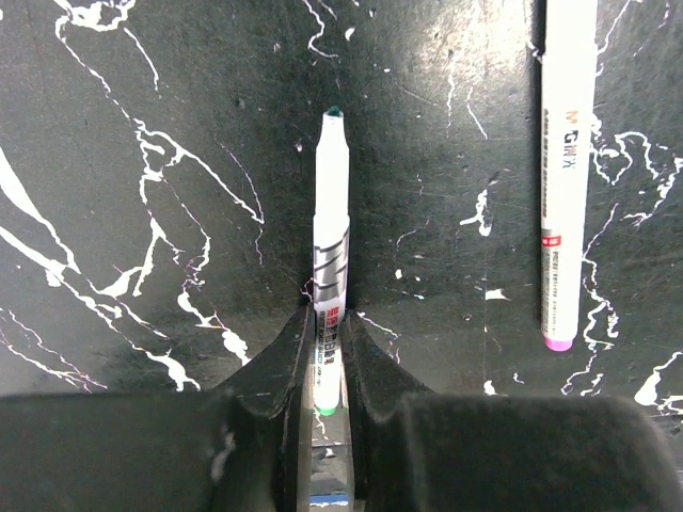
the point at x=651, y=377-the green-tipped pen near x=332, y=213 closer to camera	green-tipped pen near x=332, y=213
range to the point at x=339, y=34 (centimeters)	9
the point at x=525, y=356 depth (centimeters)	16
the point at x=57, y=139 depth value (centimeters)	11
the point at x=57, y=139–the green-tipped pen near x=332, y=213 distance (centimeters)	7
depth of the point at x=416, y=20 (centimeters)	9
